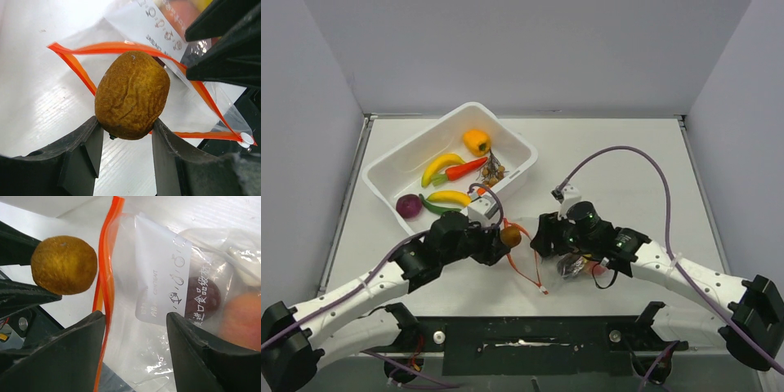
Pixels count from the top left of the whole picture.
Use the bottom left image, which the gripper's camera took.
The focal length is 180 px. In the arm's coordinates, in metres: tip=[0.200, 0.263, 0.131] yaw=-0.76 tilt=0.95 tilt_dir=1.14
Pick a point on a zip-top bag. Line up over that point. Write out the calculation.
Zip-top bag: pixel (158, 277)
Going straight down, the gripper lands at: (145, 312)
Offset right in the picture ≈ 0.016 m
Offset up in the picture ≈ 0.032 m
Picture right, in the arm's axes = (cos(yaw), sin(yaw)) = (cos(-0.76), sin(-0.76)) = (0.725, -0.689)
Picture up, in the arm's axes = (-sin(yaw), cos(yaw)) = (0.689, 0.725)
Move = offset right * picture right + offset up * picture up = 0.016 * (0.725, -0.689) + 0.032 * (0.689, 0.725) = (0.034, 0.012) m
Goal = tip + move = (0.200, 0.263) + (0.034, 0.012) = (0.234, 0.275) m
Distance to move = sqrt(0.034^2 + 0.012^2) = 0.036 m
Already lined up (within 0.02 m)? 0.036 >= 0.02, so no
